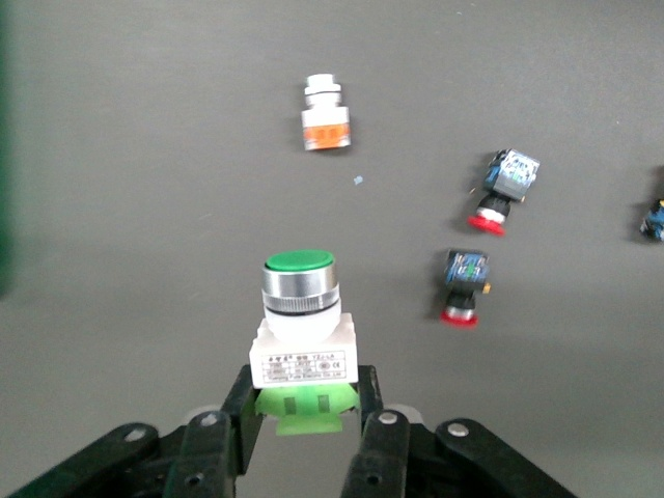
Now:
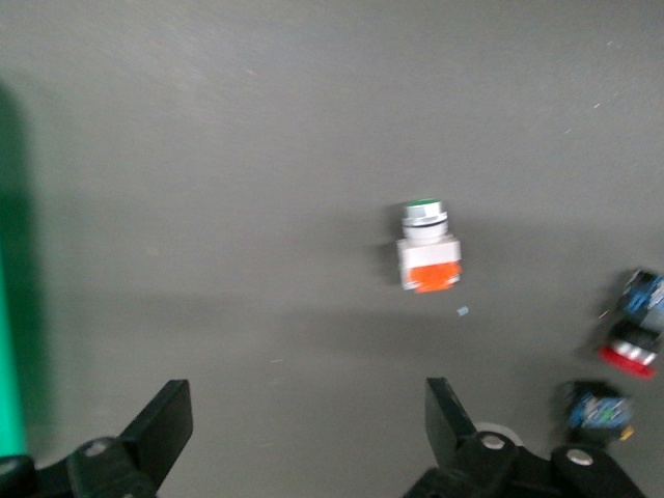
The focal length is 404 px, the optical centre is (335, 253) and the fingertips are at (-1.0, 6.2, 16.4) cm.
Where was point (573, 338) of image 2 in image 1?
[446, 209]
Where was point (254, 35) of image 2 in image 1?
out of view
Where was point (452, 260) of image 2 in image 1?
[343, 123]
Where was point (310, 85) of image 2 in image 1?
out of view
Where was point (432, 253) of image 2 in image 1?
[326, 115]
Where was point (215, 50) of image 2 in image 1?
out of view
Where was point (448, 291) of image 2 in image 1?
[346, 160]
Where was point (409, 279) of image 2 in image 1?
[308, 137]
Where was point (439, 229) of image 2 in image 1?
[333, 98]
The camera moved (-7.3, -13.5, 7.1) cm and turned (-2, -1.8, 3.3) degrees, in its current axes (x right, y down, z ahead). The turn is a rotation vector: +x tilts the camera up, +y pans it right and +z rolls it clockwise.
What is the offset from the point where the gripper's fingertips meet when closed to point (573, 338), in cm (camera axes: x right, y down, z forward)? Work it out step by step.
Same point in image 1: (446, 209)
Lens distortion: small
With the camera's turn undone = (446, 209) rotated by (2, 1.8, -3.3) degrees = (457, 187)
Parallax in y = 187 - 338 = -151 px
Pixels from centre = 187 - 253 = -66 px
Depth = (focal length * move down - pixels from centre * move ahead) / parallax = (404 * (-13.5) - (-66) * 7.1) / (-151) = (-5454 - (-468.6)) / (-151) = -4985.4 / (-151) = 33.0 cm
Right of the camera ~ 19.7 cm
Down from the camera ~ 7.1 cm
From the fingertips = (right, down, depth) - fingertips = (19.7, 7.1, 33.0) - (-1.0, 6.2, 16.4) = (20.7, 0.9, 16.6) cm
If I closed now, would that point be between the fingertips? no
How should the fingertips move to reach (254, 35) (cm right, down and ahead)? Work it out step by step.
Same point in image 1: out of view, so can't triangulate
Depth by eye ~ 26.6 cm
Right of the camera ~ -5.4 cm
Down from the camera ~ -14.5 cm
From the fingertips = (right, down, depth) - fingertips = (-5.4, -14.5, 26.6) - (-1.0, 6.2, 16.4) = (-4.4, -20.7, 10.2) cm
If I closed now, would that point be between the fingertips? no
